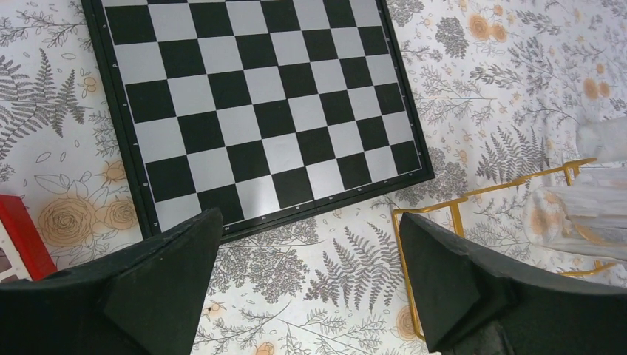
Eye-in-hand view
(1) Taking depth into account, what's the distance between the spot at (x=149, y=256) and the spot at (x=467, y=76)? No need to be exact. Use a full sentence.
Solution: The 3D distance between the spot at (x=149, y=256) and the spot at (x=467, y=76) comes to 0.48 meters.
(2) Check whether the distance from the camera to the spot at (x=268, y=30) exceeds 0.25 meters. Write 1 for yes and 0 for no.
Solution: 1
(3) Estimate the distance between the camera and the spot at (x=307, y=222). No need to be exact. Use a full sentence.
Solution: The estimated depth of the spot at (x=307, y=222) from the camera is 0.34 meters.
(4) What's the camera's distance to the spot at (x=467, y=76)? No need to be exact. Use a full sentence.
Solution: Measured from the camera, the spot at (x=467, y=76) is 0.45 meters away.
